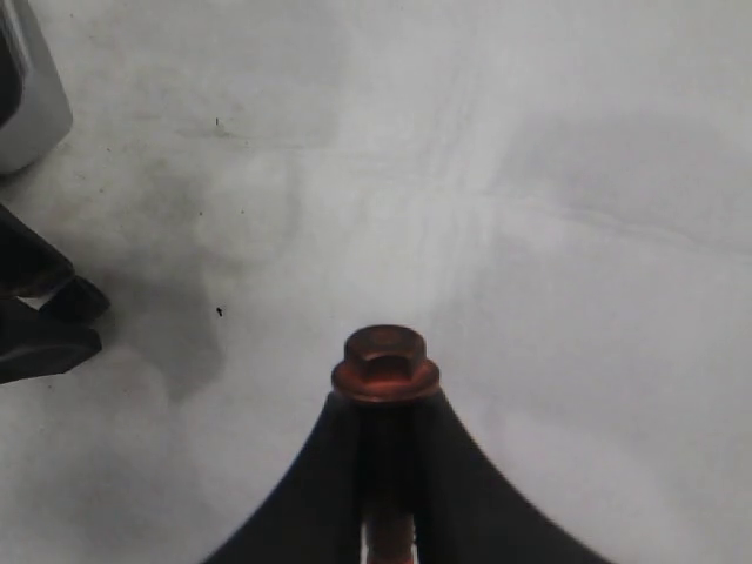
Q: Report the depth value at the copper bolt near [384, 369]. Answer in a sentence.
A: Its depth is about 0.099 m.
Q: How wide do my fingers need to spread to hold the copper bolt near [384, 369]? Tell me briefly.
A: roughly 0.018 m
